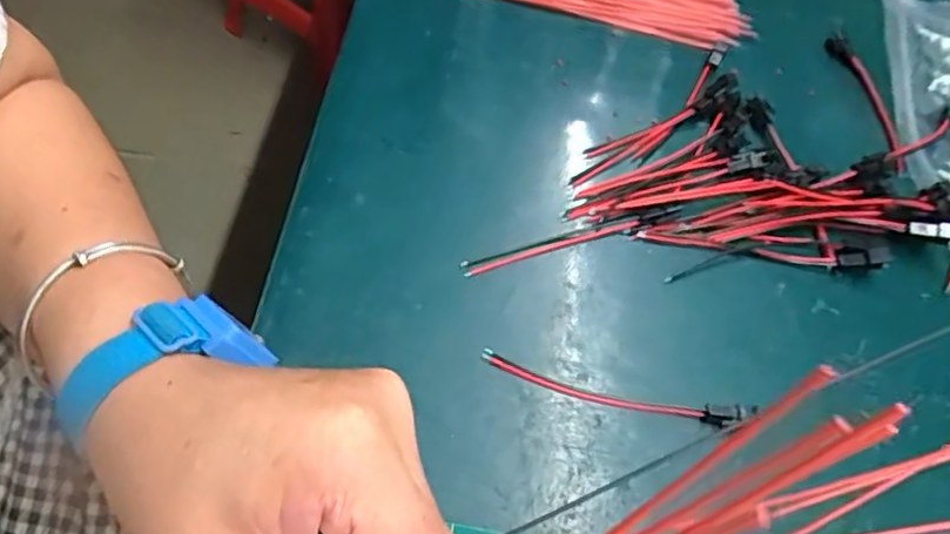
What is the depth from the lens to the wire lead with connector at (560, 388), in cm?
27.2
